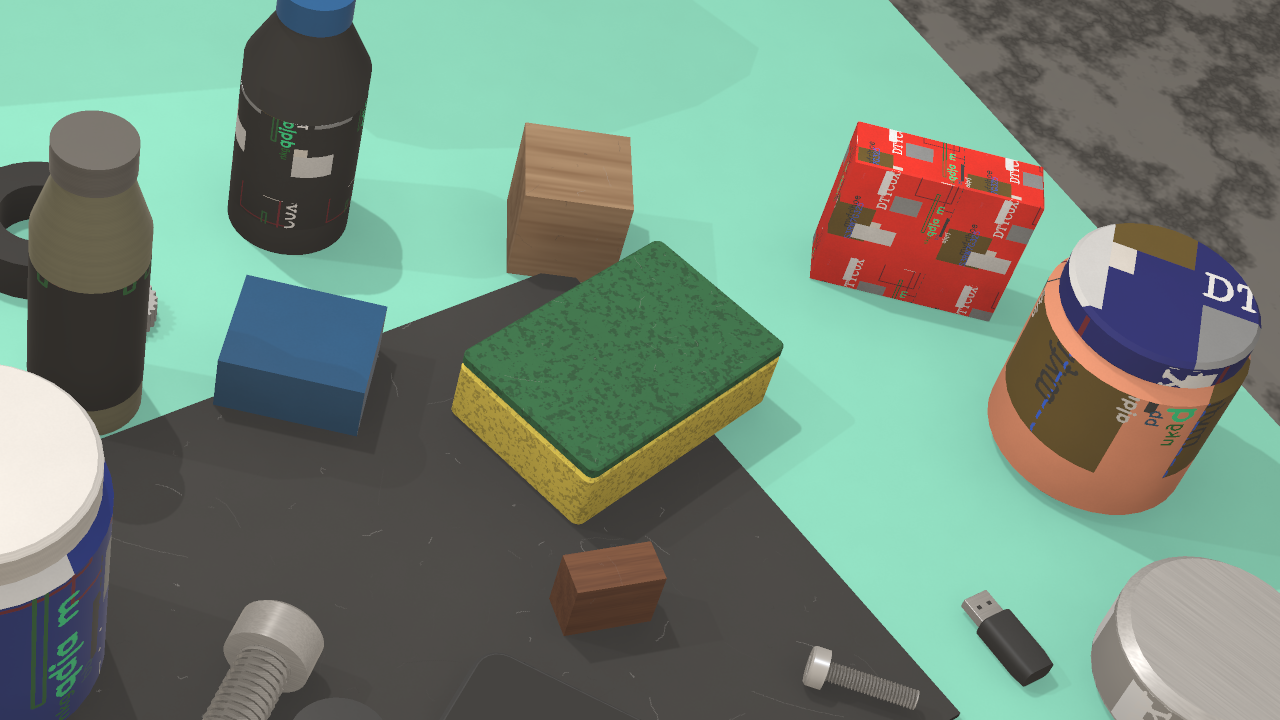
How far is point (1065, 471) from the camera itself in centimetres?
86.3

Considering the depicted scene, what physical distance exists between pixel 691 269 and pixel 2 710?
0.337m

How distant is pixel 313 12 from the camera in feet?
2.630

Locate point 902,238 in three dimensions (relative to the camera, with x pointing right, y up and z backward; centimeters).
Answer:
(11.5, 5.3, -91.8)

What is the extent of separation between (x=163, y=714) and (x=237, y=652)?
32 mm

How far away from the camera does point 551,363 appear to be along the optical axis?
0.819 meters

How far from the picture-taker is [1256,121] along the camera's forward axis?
2.589m

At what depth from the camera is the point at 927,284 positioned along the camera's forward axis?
0.936m

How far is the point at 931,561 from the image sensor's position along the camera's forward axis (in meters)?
0.845

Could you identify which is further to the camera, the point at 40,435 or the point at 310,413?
the point at 310,413

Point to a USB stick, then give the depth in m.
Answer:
[1007, 639], 0.812 m

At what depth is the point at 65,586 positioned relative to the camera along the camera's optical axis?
645 mm

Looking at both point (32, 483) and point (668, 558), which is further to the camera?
point (668, 558)

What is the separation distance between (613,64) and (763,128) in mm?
79

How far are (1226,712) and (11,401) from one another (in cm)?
44.7

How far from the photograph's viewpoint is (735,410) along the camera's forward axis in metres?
0.860

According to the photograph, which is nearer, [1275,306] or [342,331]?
[342,331]

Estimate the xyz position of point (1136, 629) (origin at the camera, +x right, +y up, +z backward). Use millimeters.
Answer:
(188, -102, -797)
